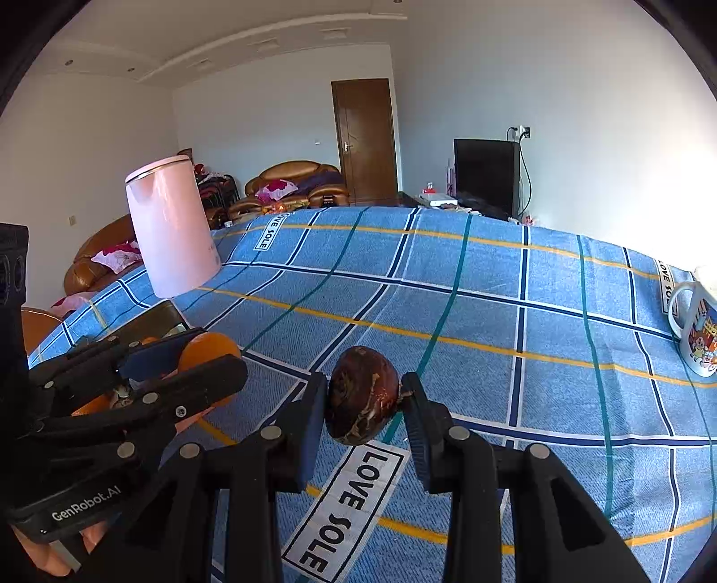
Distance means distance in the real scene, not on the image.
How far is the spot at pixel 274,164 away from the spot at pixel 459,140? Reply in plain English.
~3.04 m
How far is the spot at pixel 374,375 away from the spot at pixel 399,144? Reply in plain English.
~4.58 m
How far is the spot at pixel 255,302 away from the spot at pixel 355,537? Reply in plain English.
~0.27 m
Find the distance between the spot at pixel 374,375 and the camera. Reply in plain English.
I'd estimate 0.10 m.
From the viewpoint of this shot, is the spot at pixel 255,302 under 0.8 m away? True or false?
true
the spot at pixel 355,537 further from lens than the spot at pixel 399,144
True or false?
false
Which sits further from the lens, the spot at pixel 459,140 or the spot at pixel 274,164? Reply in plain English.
The spot at pixel 274,164 is more distant.
